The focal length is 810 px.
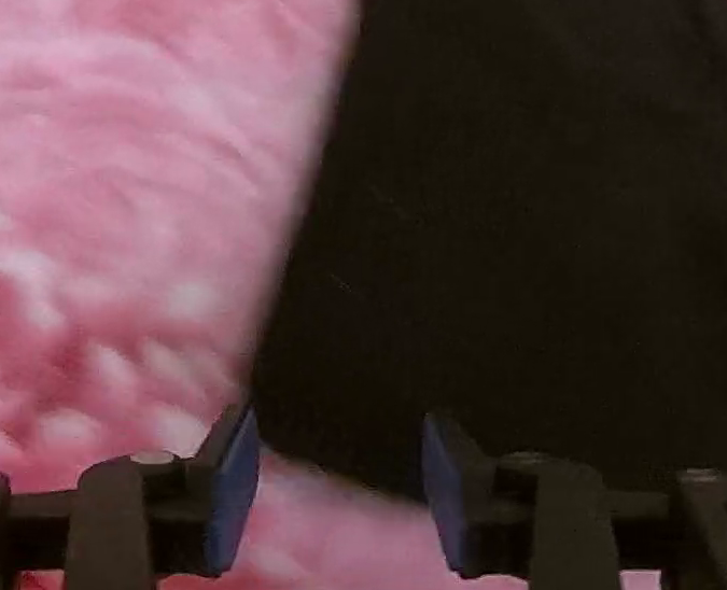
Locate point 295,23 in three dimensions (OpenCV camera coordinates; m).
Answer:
(-0.028, -0.114, 0.325)

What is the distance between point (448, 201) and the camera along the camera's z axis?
27.8cm

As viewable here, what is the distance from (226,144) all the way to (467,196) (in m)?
0.086

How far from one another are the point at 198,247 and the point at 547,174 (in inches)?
5.42

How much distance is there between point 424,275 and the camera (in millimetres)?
256

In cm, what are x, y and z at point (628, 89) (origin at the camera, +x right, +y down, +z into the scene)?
(12.4, -9.4, 35.3)

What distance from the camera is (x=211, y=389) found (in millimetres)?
213

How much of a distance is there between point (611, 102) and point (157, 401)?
24.0cm

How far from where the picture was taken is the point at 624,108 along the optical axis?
1.120ft

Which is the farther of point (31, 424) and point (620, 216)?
point (620, 216)

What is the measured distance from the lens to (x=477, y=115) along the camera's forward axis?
308 millimetres

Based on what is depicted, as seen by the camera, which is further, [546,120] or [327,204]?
[546,120]

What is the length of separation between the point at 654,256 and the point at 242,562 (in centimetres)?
18.6

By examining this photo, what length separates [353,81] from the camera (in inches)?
11.96

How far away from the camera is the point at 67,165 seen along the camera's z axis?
24.0cm

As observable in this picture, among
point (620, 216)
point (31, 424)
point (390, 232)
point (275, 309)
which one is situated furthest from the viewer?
point (620, 216)

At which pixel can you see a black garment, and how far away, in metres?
(627,233), 0.293 metres

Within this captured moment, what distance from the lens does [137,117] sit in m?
0.263
